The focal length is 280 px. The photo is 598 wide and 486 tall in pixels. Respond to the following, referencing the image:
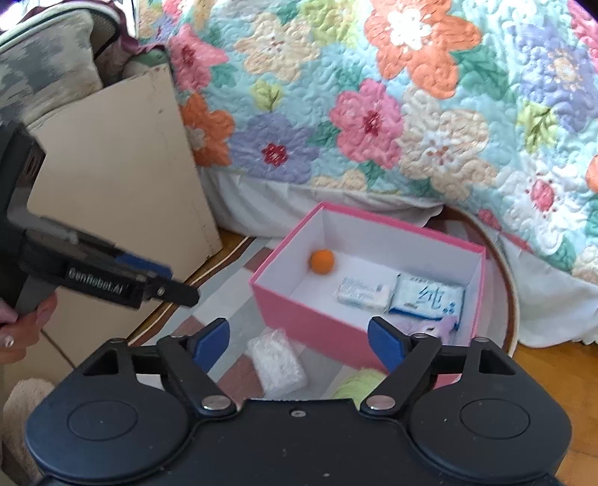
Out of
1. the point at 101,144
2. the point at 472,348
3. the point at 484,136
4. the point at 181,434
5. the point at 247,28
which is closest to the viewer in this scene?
the point at 181,434

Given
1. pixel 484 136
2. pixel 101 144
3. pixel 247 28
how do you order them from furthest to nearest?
pixel 247 28 > pixel 101 144 > pixel 484 136

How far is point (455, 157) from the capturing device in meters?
0.304

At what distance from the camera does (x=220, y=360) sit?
15.50 inches

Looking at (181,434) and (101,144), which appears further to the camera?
(101,144)

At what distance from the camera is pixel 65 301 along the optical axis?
309 mm

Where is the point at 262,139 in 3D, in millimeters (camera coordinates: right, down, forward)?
(-63, -214, 465)

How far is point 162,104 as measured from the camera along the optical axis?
35.1cm

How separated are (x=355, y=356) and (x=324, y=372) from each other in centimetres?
5.9

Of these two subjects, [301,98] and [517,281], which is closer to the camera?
[517,281]

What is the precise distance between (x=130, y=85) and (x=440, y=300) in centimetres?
57.6

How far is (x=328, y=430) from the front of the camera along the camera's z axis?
49 millimetres

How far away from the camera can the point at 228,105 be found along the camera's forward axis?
1.383ft

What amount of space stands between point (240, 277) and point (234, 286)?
24 millimetres

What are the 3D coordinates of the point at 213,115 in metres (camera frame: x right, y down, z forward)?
(-0.152, -0.258, 0.440)

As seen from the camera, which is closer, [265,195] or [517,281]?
[517,281]

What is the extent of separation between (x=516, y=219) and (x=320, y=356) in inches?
13.32

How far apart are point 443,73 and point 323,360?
414 mm

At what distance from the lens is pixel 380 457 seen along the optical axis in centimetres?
4.1

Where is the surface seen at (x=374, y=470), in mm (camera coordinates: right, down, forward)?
(14, 38, 38)

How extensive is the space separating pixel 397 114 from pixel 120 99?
401 millimetres

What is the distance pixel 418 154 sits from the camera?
1.158ft

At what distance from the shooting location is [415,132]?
1.082ft
